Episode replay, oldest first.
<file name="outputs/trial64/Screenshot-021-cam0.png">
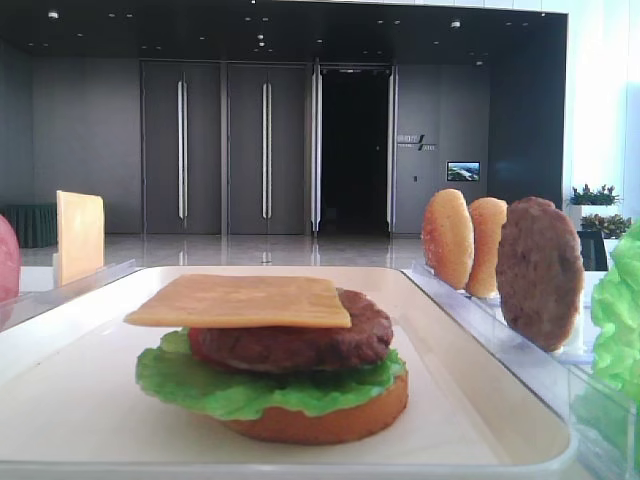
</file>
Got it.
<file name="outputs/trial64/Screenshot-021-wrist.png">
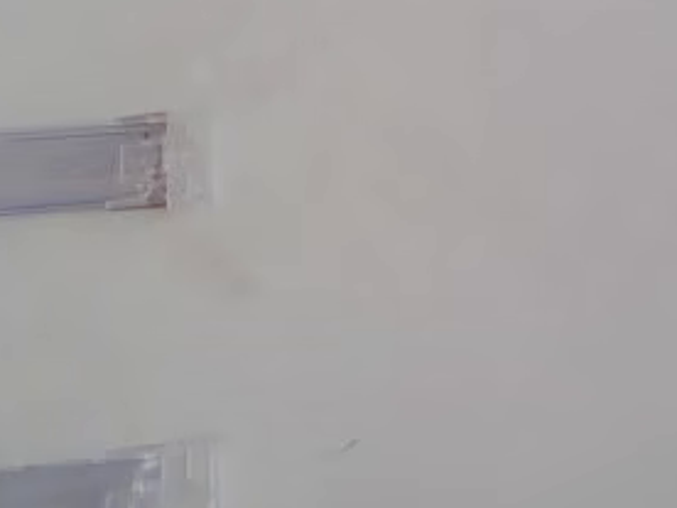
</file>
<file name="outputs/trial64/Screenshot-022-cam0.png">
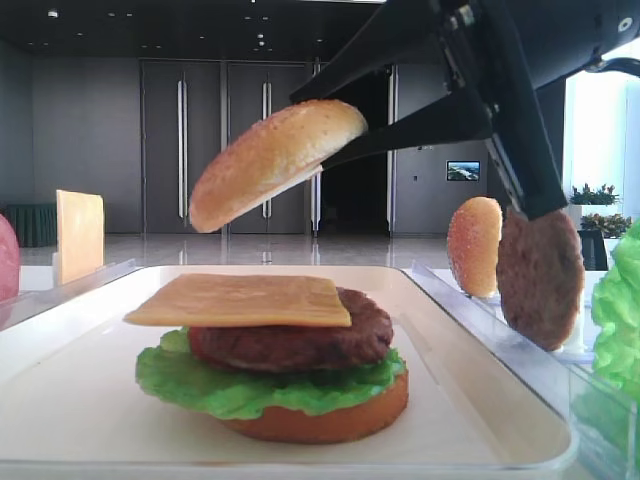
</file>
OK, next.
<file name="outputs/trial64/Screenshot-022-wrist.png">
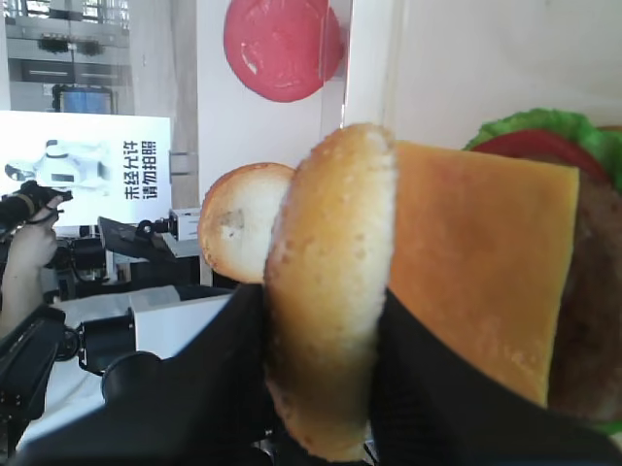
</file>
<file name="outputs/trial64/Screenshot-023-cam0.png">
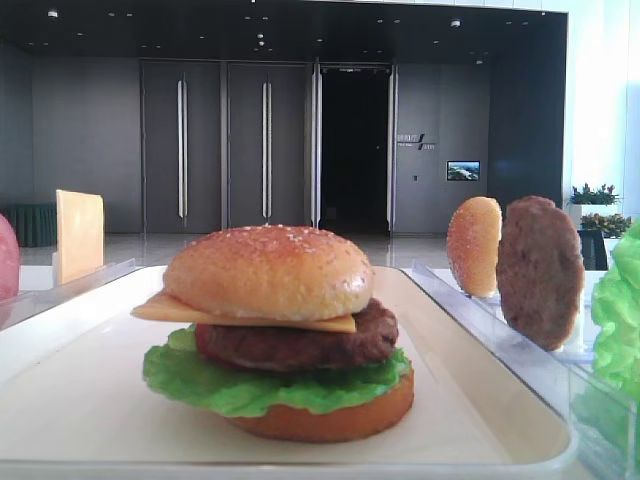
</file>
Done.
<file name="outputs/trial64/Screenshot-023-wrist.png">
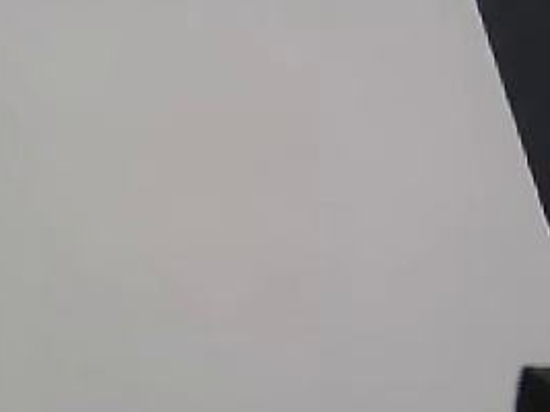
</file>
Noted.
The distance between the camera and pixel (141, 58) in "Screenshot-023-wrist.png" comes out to 35.6 cm.
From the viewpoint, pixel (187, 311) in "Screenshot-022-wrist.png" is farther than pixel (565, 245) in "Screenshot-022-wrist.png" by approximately 87.6 cm.
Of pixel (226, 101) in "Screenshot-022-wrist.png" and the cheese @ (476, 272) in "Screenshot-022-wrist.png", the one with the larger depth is pixel (226, 101) in "Screenshot-022-wrist.png".
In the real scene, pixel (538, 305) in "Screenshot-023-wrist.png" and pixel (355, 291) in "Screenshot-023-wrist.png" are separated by 6.7 cm, point to point.
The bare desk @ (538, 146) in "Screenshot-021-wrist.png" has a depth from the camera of 41.6 cm.
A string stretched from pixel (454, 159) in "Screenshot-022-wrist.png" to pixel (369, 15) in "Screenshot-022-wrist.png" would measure 14.5 cm.
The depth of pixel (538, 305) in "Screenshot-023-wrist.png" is 36.9 cm.
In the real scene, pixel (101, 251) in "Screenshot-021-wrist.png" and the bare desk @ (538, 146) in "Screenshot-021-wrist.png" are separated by 15.4 cm, point to point.
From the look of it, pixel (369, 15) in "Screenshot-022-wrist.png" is 28.3 cm from the camera.
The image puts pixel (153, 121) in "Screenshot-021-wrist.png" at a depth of 42.3 cm.
